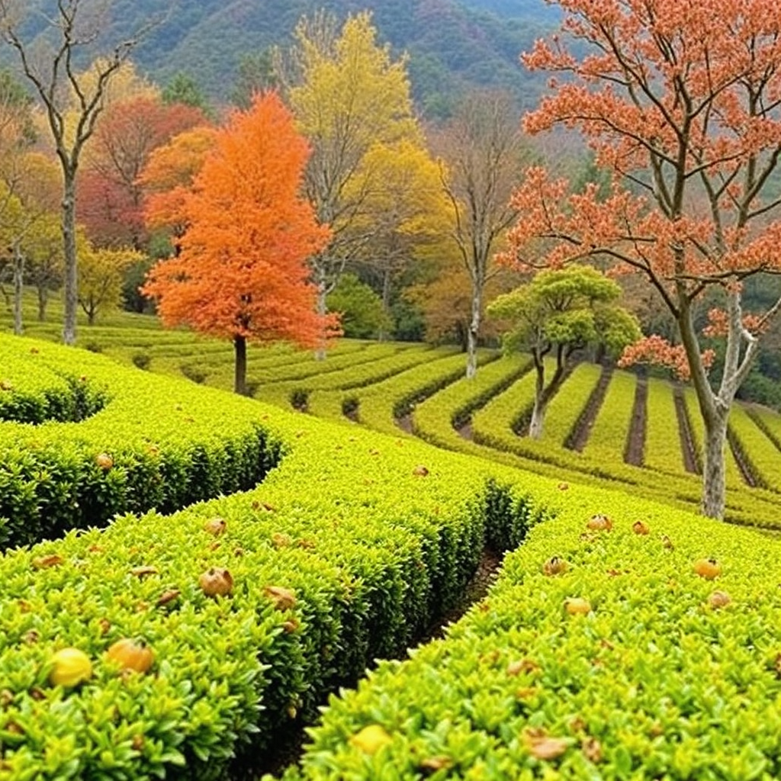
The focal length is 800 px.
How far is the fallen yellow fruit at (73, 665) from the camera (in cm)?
267.2
